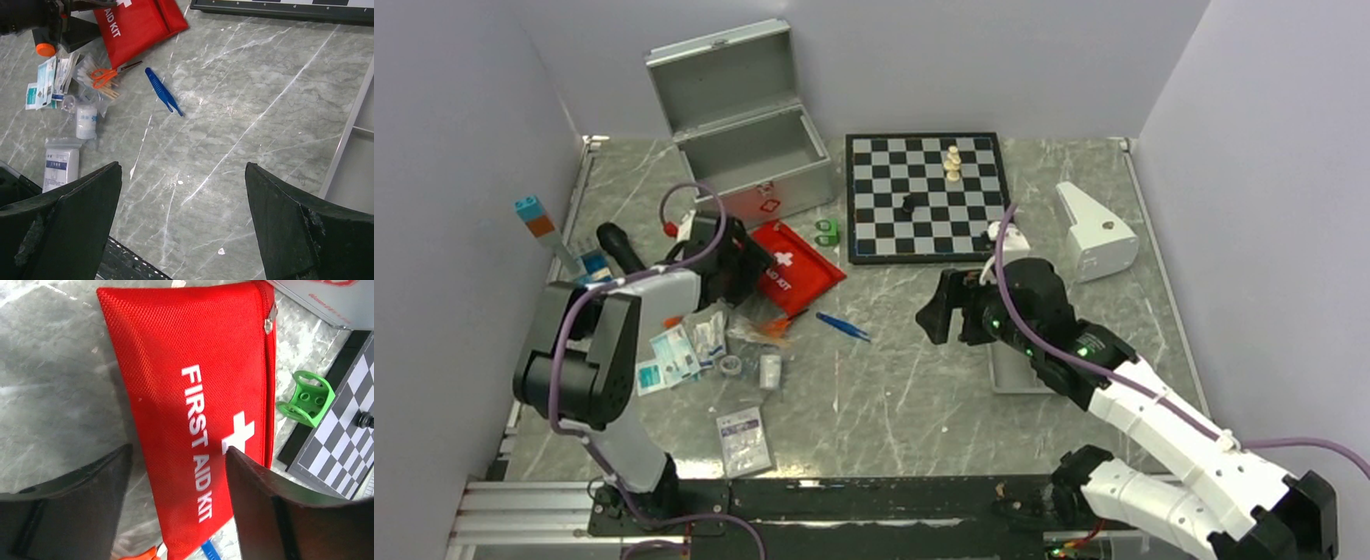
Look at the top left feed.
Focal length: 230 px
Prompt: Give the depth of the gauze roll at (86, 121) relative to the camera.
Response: About 15 inches

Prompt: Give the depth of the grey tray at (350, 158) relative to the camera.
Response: About 10 inches

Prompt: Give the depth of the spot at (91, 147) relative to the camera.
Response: About 16 inches

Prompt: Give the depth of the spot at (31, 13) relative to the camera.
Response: About 12 inches

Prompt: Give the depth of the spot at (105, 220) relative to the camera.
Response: About 5 inches

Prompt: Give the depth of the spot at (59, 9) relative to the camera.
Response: About 12 inches

